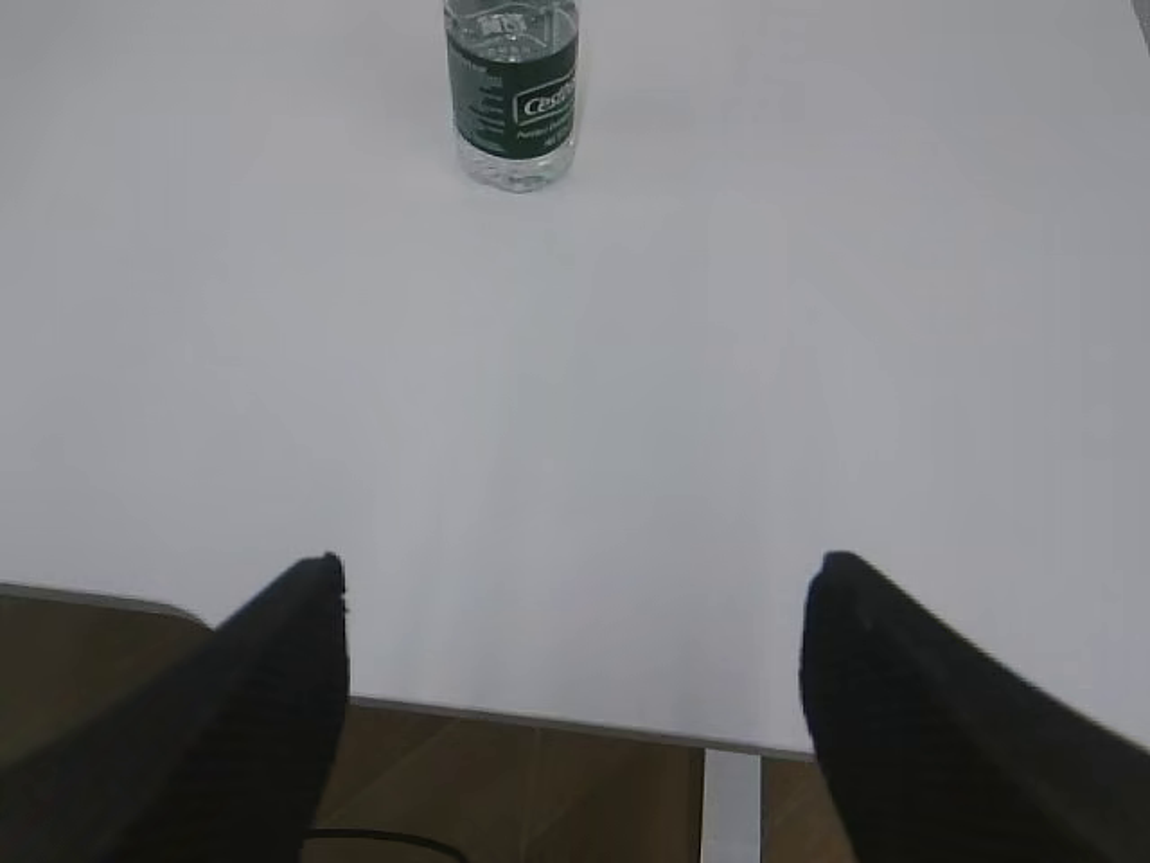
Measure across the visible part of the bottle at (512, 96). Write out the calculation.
Real size ≈ 5.7 cm
Edge pixels: (451, 96), (577, 96)
Size in the image = 577 - 451 = 126 px
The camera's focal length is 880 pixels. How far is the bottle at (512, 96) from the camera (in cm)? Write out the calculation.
Depth = focal length * real size / size in the image = 880 * 5.7 / 126 = 39.8 cm
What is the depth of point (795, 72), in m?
0.487
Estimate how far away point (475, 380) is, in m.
0.378
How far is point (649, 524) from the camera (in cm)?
34.9
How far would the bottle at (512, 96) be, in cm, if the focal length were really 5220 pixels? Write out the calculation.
Depth = focal length * real size / size in the image = 5220 * 5.7 / 126 = 236.1 cm
